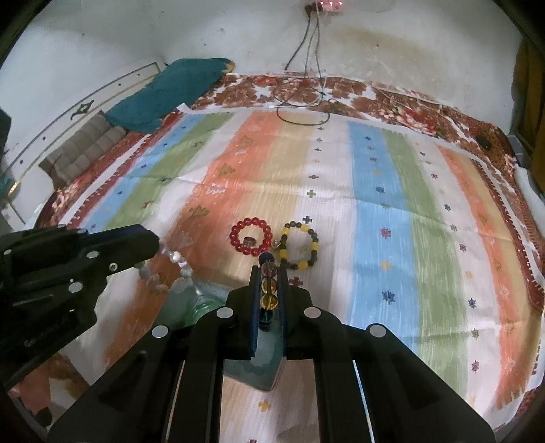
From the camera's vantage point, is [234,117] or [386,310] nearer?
[386,310]

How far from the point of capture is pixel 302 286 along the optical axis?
0.277 metres

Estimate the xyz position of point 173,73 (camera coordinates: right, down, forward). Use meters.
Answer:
(-0.468, -0.711, 0.727)

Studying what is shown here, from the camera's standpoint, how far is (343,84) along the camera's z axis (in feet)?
2.426

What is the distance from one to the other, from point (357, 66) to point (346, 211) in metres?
0.829

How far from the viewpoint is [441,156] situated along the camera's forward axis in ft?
1.594

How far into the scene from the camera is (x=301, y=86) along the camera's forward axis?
0.768 meters

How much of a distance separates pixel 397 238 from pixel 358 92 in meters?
0.720

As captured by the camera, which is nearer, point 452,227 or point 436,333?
point 436,333

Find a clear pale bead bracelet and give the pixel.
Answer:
(179, 260)

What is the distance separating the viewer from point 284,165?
17.59 inches

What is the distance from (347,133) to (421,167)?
0.237 meters

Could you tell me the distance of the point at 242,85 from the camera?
31.97 inches

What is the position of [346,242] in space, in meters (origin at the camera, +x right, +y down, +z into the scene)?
(0.117, 0.031, 0.315)

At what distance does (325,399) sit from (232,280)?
259mm

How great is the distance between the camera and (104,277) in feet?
0.251

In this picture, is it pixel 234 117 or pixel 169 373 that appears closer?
pixel 169 373

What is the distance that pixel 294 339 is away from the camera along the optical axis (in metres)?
0.069
